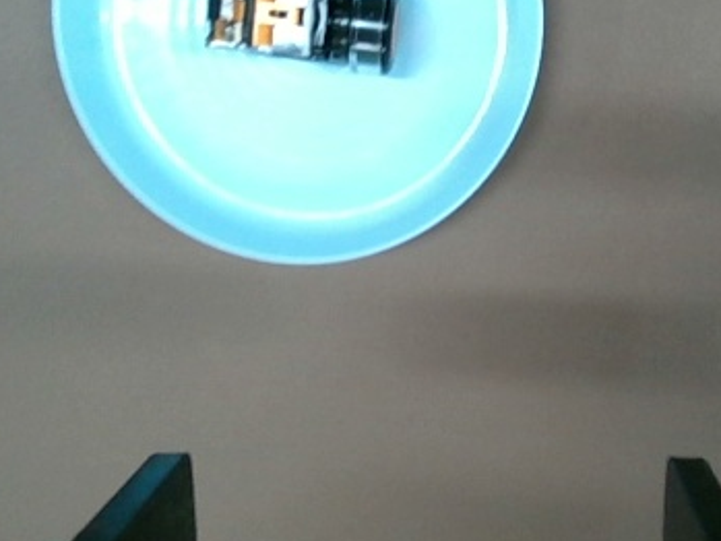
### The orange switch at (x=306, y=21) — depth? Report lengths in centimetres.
28.2 cm

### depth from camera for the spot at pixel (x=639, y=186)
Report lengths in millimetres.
316 mm

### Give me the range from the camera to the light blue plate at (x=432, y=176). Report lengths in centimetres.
31.8 cm

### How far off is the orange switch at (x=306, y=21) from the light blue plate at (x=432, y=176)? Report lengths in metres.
0.078 m

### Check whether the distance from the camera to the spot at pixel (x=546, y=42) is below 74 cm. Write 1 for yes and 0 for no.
1

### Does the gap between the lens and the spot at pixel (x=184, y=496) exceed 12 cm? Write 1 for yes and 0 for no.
1

